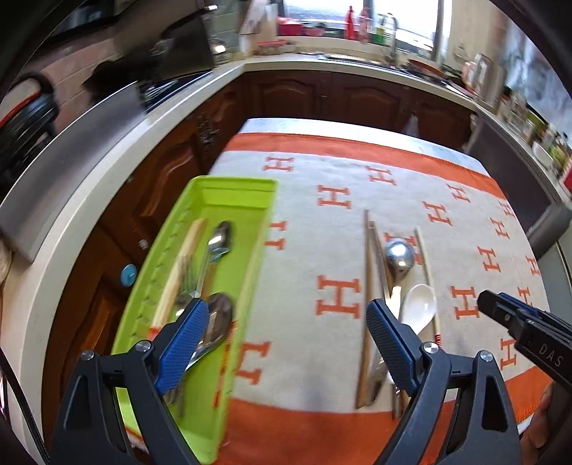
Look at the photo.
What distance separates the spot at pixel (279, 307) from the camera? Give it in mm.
216

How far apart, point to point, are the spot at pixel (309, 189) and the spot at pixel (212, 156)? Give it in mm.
418

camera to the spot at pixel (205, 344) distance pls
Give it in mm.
181

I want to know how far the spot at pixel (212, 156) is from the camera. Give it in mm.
598

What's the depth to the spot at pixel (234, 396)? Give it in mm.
163

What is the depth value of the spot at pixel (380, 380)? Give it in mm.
163

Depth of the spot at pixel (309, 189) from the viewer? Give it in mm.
317

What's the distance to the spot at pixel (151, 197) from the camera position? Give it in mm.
368

